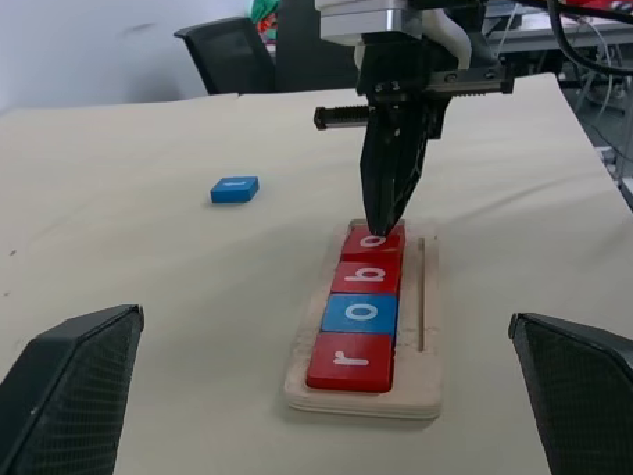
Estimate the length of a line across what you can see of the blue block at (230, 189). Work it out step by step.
Actual size ≈ 3.6 cm
Endpoints: (211, 189), (257, 189)
Size in pixels = 257 - 211 = 46 px
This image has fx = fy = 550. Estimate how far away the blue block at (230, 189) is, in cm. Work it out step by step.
Distance = focal length × actual size / size in pixels = 550 × 3.6 / 46 = 43.0 cm
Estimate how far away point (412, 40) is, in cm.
26.0
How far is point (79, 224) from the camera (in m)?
0.440
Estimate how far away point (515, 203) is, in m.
0.371
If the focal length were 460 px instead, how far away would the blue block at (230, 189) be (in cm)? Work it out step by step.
Distance = focal length × actual size / size in pixels = 460 × 3.6 / 46 = 36.0 cm
